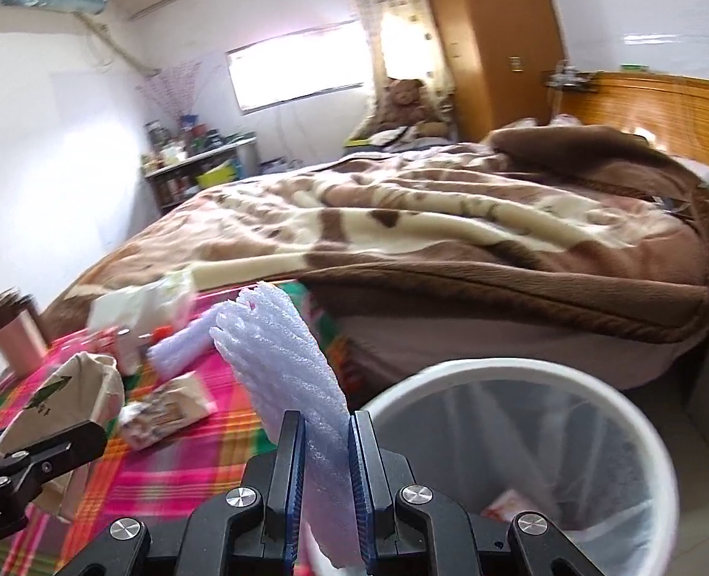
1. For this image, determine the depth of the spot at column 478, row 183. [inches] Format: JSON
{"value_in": 34.4}
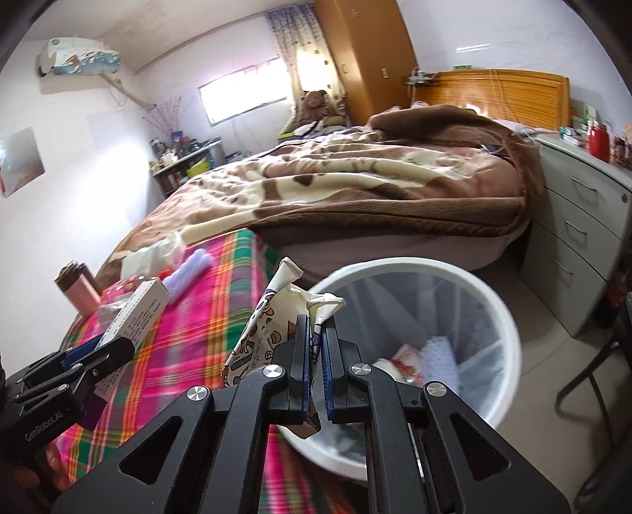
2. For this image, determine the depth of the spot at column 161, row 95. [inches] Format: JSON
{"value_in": 73.8}
